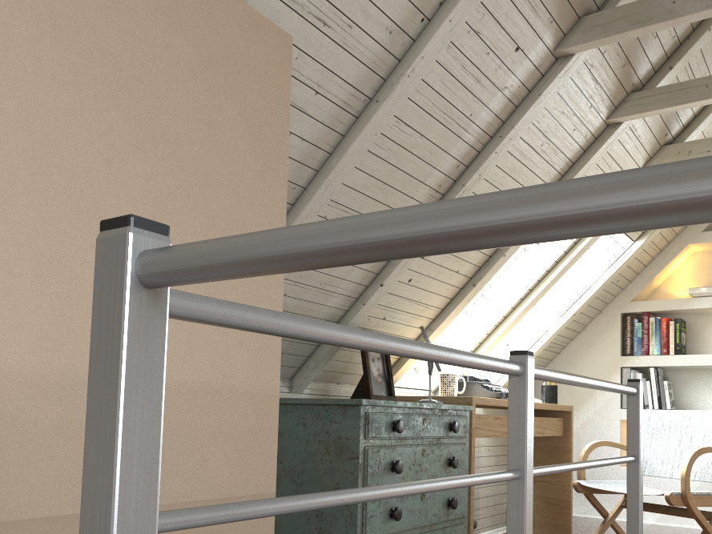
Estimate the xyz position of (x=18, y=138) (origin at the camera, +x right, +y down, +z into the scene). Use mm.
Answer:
(-494, -186, 1066)

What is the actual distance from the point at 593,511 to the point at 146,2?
390 cm

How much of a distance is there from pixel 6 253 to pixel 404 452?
1589 mm

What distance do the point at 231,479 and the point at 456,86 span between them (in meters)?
1.37

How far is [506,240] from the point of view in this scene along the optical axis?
0.29 meters

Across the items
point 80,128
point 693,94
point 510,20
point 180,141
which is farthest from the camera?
point 693,94

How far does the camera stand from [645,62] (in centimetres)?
270

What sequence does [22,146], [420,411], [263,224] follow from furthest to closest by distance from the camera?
[420,411], [263,224], [22,146]

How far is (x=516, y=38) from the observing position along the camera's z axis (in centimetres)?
219

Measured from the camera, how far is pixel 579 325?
4.32 m

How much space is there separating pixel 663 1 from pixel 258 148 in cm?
138

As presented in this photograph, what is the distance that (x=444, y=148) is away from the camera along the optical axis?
2.34 meters

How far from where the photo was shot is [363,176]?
86.5 inches

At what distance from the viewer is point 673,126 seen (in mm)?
3202

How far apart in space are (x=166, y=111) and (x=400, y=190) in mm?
1153

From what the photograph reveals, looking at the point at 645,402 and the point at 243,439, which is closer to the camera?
the point at 243,439

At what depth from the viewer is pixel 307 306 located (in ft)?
8.16

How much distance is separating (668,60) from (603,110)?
304 mm

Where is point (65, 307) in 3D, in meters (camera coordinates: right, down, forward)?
(-0.45, 0.06, 1.09)

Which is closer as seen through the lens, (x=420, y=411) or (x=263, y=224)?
(x=263, y=224)

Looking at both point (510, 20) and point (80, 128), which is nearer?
point (80, 128)

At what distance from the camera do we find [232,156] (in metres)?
1.44

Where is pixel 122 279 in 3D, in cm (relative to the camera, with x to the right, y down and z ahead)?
(-14, 1, 41)
